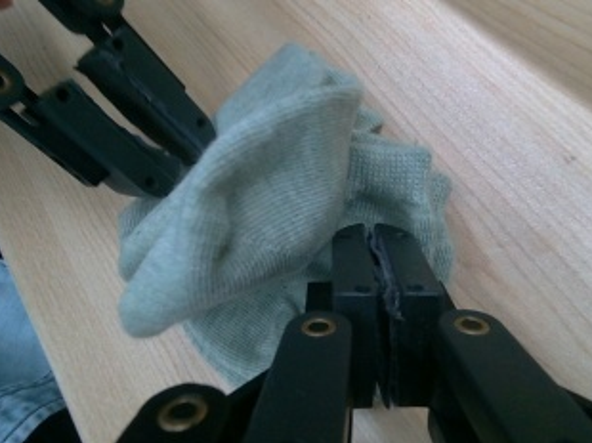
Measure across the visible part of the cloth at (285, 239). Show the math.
Physical size ≈ 6.7 cm
Edge pixels: (190, 335), (386, 140)
Size in the image = √((386 − 190)² + (335 − 140)²) = 276 px
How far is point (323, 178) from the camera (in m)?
0.082
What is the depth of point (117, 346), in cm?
12.7
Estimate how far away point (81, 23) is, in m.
0.102
